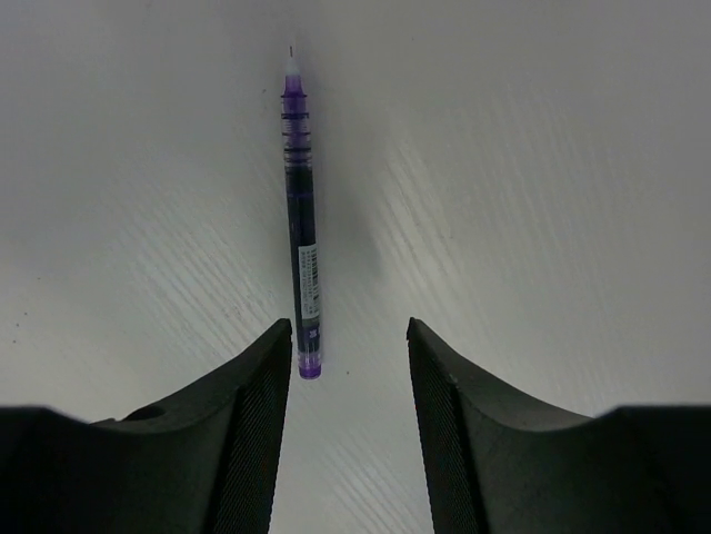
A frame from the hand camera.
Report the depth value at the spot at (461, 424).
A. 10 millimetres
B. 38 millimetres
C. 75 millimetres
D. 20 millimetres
C. 75 millimetres
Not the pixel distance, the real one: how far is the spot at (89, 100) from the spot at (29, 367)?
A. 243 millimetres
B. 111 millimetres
B. 111 millimetres
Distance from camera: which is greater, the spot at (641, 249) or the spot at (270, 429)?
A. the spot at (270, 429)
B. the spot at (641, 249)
B. the spot at (641, 249)
